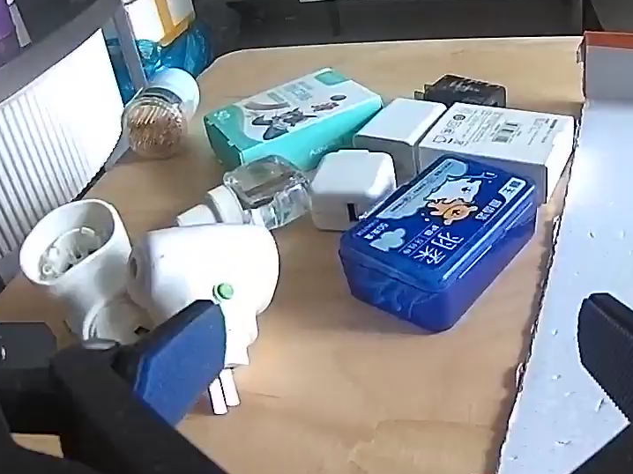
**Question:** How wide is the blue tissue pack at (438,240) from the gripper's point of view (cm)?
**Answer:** 5.9 cm

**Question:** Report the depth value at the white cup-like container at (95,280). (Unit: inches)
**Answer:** 9.9 in

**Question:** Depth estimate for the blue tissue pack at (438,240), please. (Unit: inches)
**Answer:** 10.7 in

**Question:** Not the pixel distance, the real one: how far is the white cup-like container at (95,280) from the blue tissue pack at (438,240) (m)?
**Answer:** 0.147 m

